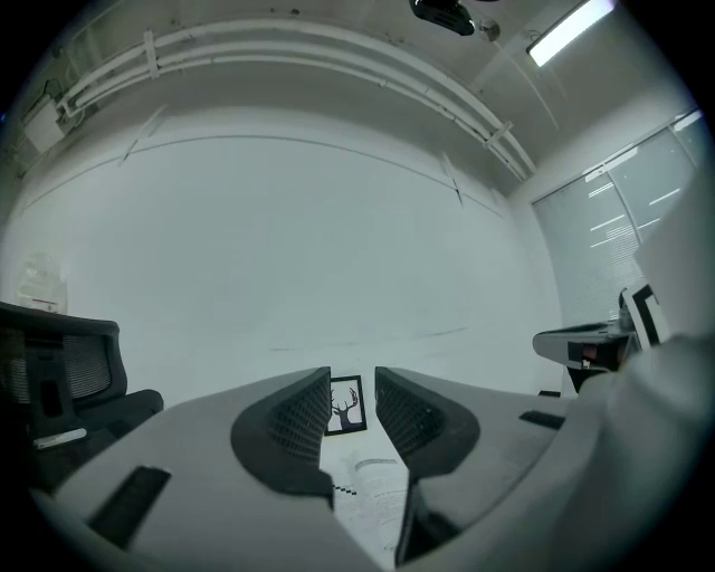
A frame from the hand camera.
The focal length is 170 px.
Depth to the point at x=211, y=259, please. [millimeters]

526

The point at x=275, y=326 — depth (millimeters)?

559

Give me the depth of the point at x=473, y=275. [millimeters]

992

